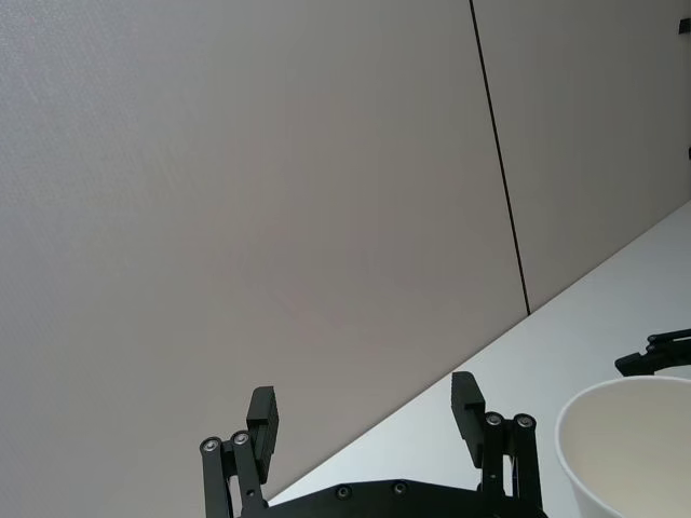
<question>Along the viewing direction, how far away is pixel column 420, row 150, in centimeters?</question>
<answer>39.0 centimeters</answer>
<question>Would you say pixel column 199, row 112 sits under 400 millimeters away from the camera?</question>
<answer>yes</answer>
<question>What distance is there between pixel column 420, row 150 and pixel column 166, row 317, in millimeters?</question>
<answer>256 millimeters</answer>
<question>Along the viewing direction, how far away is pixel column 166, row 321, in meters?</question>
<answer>0.294 meters</answer>
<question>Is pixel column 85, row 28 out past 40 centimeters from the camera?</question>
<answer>no</answer>
